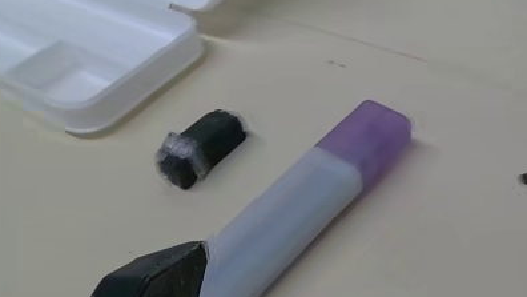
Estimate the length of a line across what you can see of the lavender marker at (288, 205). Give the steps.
Actual size ≈ 2.6 cm
Endpoints: (270, 187), (317, 234)
Size in pixels = √((317 − 270)² + (234 − 187)²) = 66 px
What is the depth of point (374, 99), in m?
0.249
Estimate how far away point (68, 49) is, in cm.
29.2
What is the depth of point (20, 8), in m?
0.328
